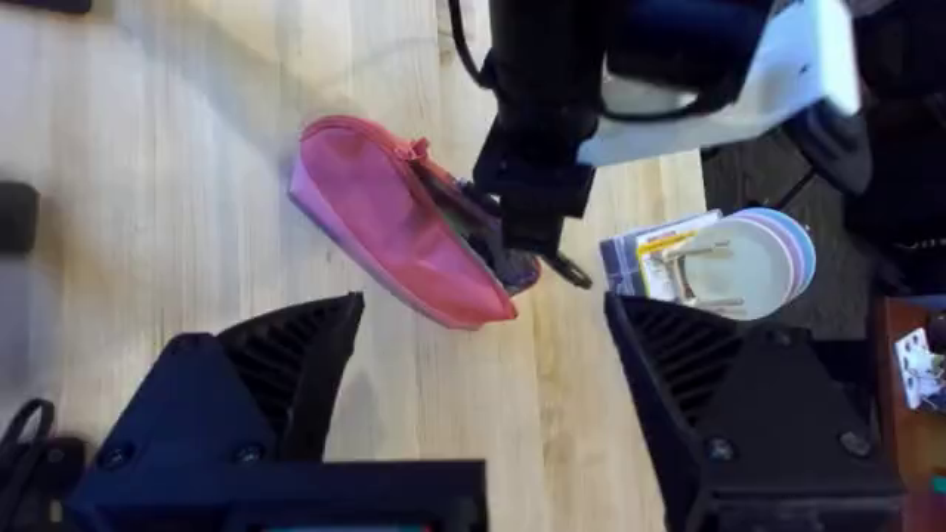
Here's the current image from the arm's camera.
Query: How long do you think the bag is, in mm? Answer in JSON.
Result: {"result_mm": 229}
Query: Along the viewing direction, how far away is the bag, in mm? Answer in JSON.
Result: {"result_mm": 435}
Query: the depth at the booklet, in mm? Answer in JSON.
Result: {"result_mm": 627}
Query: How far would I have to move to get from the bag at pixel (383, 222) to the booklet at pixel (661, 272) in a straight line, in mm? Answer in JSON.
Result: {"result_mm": 350}
